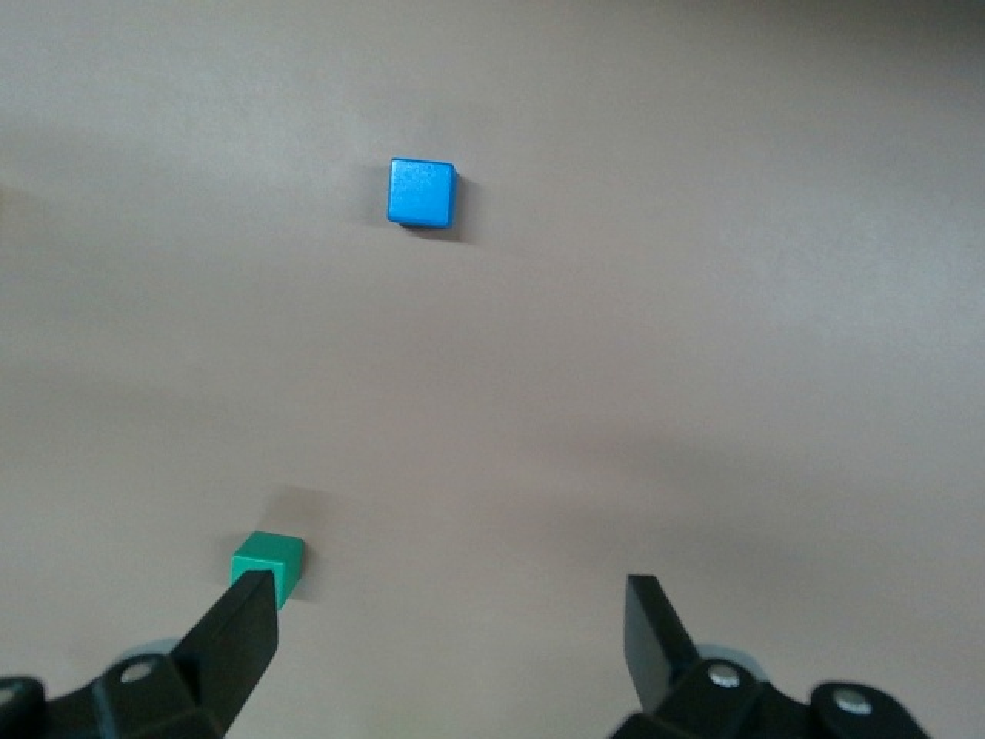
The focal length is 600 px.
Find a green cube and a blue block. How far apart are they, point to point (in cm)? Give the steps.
Green cube: pixel (274, 553), depth ≈ 56.1 cm
Blue block: pixel (422, 185), depth ≈ 47.5 cm
Gap across the image ≈ 35.4 cm
Depth gap = 56.1 − 47.5 = 8.6 cm
Distance = √(gap across the image² + depth gap²) = √(35.4² + 8.6²) = 36.4 cm
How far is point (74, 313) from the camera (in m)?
0.549
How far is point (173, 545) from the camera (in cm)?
59.2
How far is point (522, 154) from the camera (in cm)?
52.1
